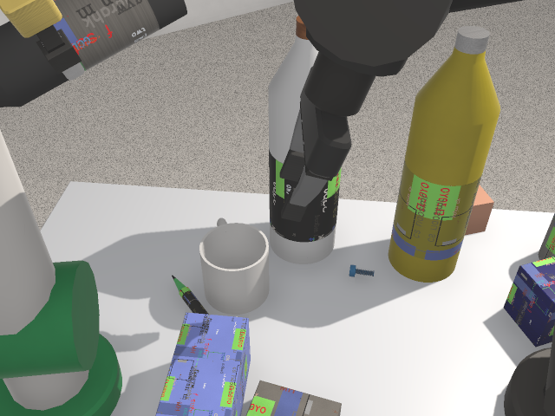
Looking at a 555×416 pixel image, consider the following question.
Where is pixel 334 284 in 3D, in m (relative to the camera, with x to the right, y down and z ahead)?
(0.071, 0.096, 0.729)

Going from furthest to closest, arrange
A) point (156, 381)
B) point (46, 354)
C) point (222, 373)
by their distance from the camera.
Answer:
point (156, 381) → point (222, 373) → point (46, 354)

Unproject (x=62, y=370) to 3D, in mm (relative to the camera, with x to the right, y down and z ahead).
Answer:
(-189, 143, 509)

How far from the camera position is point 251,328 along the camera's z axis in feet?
2.222

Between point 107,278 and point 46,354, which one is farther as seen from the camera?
point 107,278

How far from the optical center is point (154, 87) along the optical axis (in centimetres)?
280.1

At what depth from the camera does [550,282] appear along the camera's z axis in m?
0.633

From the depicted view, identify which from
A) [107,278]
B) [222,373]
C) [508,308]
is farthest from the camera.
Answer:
[107,278]

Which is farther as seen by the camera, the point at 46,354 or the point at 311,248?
the point at 311,248

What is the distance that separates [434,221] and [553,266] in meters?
0.140

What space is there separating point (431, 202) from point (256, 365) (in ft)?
0.874

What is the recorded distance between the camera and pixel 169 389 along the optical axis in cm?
53.1

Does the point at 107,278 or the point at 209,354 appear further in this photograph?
the point at 107,278

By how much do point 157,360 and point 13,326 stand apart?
201 mm

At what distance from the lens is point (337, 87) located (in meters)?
0.461

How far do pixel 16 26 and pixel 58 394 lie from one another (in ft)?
1.164

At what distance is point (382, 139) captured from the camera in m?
2.466

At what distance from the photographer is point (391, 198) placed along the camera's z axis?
216.2cm

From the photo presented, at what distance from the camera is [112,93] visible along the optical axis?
2.762m

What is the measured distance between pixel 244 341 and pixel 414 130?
286 millimetres

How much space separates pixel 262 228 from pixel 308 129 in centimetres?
33.2

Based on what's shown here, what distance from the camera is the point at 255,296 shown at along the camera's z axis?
0.684 metres

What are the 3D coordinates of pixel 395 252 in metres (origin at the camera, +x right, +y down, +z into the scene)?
(0.150, 0.057, 0.735)
